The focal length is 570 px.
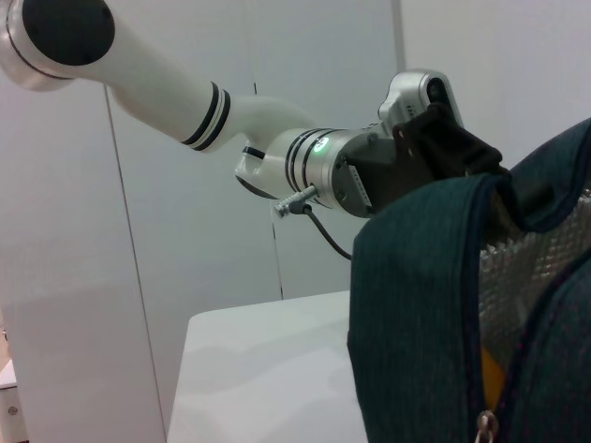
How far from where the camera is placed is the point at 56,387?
1562mm

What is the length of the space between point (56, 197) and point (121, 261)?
229 millimetres

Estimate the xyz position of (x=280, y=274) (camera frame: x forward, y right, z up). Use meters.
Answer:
(1.529, -0.040, -0.145)

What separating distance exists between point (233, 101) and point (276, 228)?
1.02m

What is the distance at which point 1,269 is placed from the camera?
1.49m

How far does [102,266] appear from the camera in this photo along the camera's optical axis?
59.32 inches

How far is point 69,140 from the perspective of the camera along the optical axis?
4.757 feet

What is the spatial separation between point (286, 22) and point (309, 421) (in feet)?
3.72

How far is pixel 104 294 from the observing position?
4.988 feet

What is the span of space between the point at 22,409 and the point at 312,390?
1336mm

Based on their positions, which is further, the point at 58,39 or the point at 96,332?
the point at 96,332

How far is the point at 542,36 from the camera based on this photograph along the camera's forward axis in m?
0.85

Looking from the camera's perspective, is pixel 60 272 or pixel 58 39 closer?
pixel 58 39

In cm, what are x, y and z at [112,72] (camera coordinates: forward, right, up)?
(43.5, -13.8, 11.3)

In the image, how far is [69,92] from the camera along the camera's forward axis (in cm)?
143.2

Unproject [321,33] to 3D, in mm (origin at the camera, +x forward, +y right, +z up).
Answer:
(1414, 65, 467)

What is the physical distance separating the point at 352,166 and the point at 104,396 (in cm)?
139.8

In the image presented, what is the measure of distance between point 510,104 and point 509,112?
0.049 feet

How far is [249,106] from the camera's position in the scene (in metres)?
0.50

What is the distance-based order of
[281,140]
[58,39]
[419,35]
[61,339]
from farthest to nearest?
[61,339] > [419,35] > [281,140] > [58,39]

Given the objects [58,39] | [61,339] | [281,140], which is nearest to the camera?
[58,39]

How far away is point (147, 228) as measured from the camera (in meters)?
1.50
